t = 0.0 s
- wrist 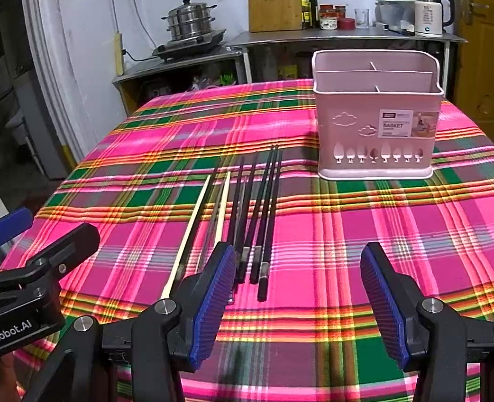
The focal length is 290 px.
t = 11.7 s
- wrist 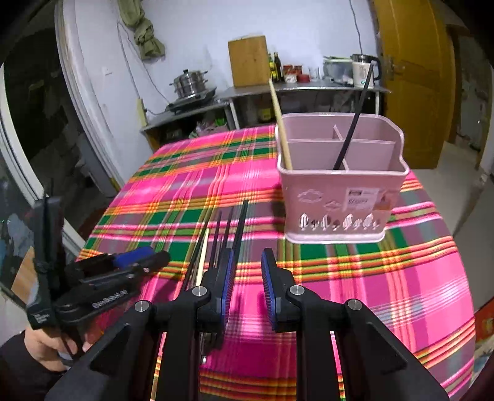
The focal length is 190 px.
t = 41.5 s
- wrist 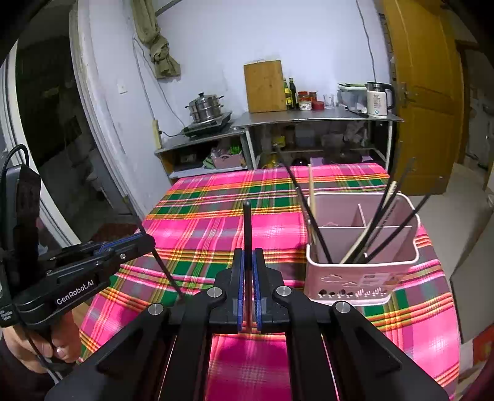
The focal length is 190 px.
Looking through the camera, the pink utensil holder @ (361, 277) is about 188 mm away.
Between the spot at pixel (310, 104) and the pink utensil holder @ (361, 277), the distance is 1413 mm.
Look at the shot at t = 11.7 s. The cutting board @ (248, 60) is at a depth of 1186 mm.
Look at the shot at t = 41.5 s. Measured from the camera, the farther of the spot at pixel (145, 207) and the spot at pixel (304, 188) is the spot at pixel (145, 207).
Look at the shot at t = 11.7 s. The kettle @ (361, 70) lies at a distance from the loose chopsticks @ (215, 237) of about 1290 mm.
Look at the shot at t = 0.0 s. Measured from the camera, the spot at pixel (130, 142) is 556 mm away.
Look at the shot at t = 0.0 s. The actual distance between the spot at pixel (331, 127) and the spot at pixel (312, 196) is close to 82 mm.
